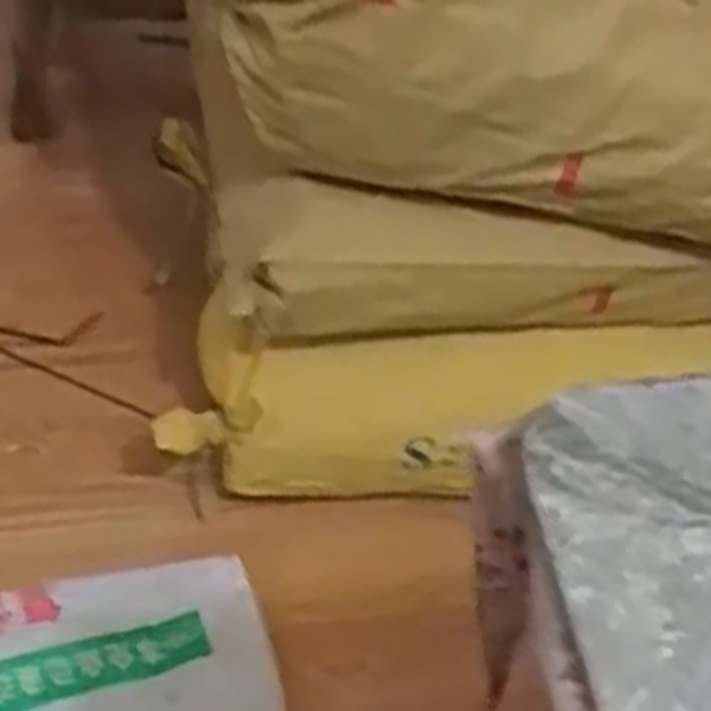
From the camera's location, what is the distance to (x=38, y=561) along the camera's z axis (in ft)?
4.583

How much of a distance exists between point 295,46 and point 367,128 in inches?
3.77

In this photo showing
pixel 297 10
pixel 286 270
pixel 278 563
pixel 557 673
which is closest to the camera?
pixel 557 673

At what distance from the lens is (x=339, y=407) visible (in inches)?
52.32

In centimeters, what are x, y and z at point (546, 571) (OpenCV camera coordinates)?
(5.8, 6.6, 40.9)

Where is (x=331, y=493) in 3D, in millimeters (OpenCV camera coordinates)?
(-24, 140, 1374)

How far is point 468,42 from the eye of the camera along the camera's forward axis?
1.073 m

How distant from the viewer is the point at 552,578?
0.405m

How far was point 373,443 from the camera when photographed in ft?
4.440

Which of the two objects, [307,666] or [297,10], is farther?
[307,666]

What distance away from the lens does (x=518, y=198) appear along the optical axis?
1214mm

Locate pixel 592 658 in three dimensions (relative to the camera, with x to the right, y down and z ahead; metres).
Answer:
(0.068, 0.086, 0.381)

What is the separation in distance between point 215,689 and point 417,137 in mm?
509

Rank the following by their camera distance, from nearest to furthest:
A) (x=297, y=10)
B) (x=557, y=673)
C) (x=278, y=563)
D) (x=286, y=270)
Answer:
(x=557, y=673), (x=297, y=10), (x=286, y=270), (x=278, y=563)

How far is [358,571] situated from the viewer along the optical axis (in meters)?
1.342

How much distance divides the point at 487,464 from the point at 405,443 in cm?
89.7

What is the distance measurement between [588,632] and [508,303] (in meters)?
0.920

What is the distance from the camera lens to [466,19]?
41.43 inches

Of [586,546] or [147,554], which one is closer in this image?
[586,546]

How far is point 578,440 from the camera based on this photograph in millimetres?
437

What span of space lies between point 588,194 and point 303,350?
0.959ft

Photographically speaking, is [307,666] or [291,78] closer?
[291,78]

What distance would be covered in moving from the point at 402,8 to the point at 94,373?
1.998 ft
